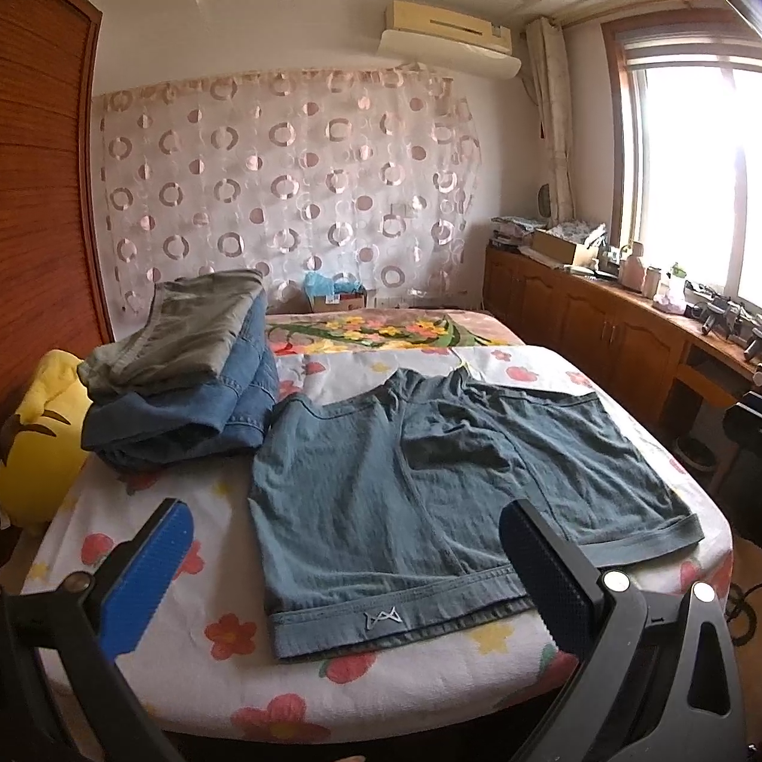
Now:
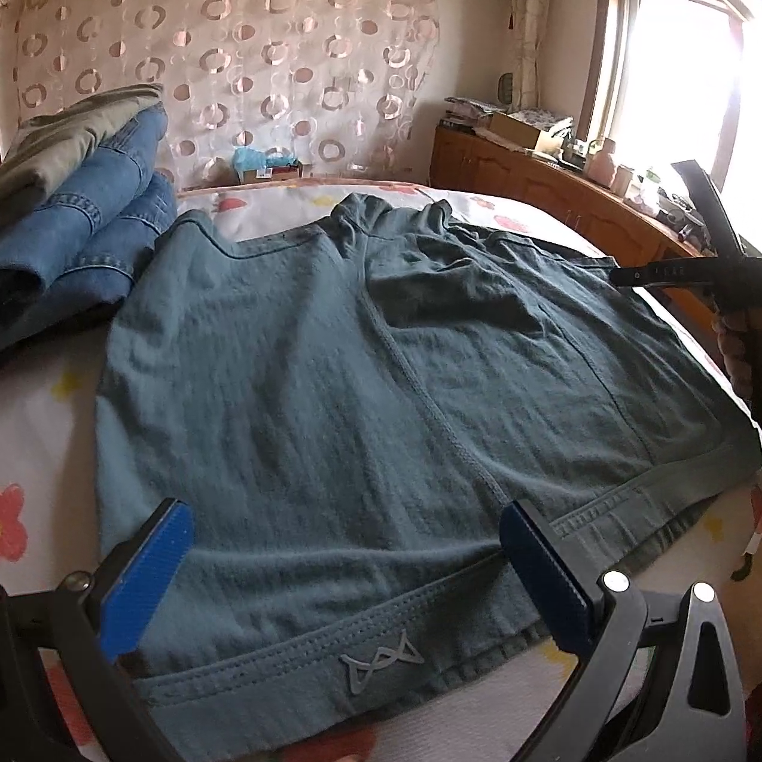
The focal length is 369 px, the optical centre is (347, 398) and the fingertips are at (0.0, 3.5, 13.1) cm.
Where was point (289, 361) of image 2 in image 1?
[353, 488]
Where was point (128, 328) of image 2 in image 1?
[263, 462]
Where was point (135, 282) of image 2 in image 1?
[265, 434]
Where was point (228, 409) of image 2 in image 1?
[321, 511]
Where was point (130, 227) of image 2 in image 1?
[256, 394]
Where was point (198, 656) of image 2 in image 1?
[305, 605]
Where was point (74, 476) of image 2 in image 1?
[235, 537]
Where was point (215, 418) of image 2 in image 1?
[315, 516]
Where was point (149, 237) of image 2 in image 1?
[268, 402]
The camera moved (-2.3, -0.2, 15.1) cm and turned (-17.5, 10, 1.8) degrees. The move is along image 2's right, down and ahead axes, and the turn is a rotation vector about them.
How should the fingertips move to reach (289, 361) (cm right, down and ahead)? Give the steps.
In image 1: (353, 488)
Lens distortion: too large to triangulate
Estimated depth: about 16.1 cm
Right of the camera = (x - centre x) * depth / focal length = (289 - 347) * 16.1 / 369 = -2.5 cm
Down from the camera = (y - centre y) * depth / focal length = (361 - 398) * 16.1 / 369 = -1.6 cm
From the fingertips = (right, down, depth) - fingertips = (-2.5, -1.6, 16.1) - (0.0, 3.5, 13.1) = (-2.5, -5.1, 3.0) cm
Between the fingers? no
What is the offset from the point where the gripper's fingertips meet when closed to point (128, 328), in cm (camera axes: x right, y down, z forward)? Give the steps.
In image 1: (263, 462)
Lens distortion: too large to triangulate
Estimated depth: about 15.6 cm
Right of the camera: about -10.8 cm
Down from the camera: about -3.4 cm
From the fingertips = (right, down, depth) - fingertips = (-10.8, -3.4, 15.6) - (0.0, 3.5, 13.1) = (-10.8, -6.9, 2.5) cm
Between the fingers? no
